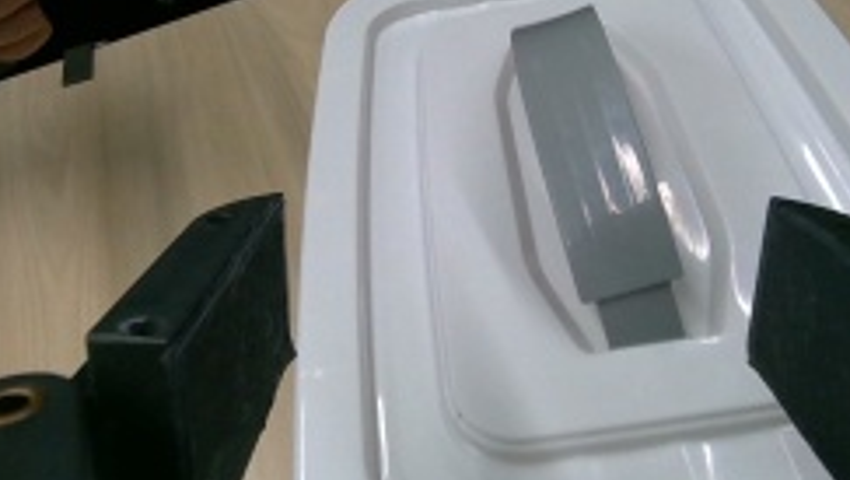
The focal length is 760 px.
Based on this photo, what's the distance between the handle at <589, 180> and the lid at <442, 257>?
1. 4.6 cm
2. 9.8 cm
1
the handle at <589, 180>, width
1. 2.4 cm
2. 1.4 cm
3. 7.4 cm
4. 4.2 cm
1
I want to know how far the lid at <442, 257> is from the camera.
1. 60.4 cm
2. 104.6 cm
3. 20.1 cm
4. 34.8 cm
3
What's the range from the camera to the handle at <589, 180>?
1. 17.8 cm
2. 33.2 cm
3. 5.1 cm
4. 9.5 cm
1
